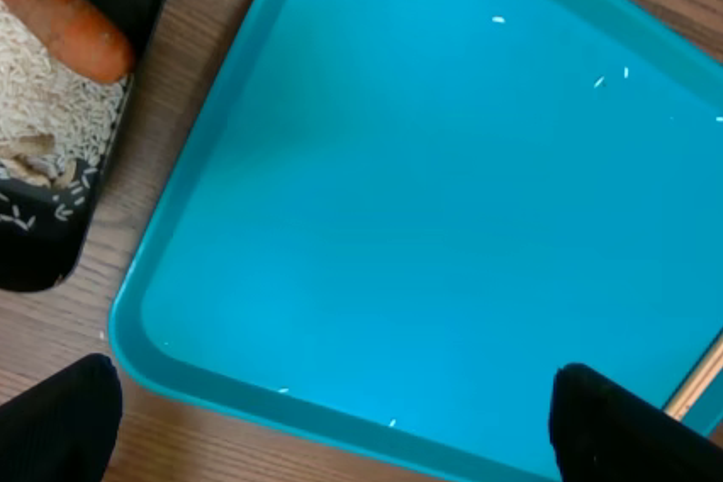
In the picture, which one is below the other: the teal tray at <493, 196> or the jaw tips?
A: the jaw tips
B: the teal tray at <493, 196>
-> A
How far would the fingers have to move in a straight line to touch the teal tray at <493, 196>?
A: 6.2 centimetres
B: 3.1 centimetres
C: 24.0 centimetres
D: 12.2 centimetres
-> C
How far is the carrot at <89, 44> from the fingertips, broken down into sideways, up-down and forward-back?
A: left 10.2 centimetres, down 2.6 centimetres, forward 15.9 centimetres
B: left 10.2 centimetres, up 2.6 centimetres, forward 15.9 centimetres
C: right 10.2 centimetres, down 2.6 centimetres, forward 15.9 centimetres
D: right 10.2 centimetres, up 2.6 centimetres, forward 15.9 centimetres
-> B
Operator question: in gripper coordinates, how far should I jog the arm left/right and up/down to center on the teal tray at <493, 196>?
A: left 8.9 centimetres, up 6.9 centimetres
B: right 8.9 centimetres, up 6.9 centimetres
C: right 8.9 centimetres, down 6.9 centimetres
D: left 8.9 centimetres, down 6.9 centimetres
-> C
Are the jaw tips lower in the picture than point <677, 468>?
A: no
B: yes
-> A
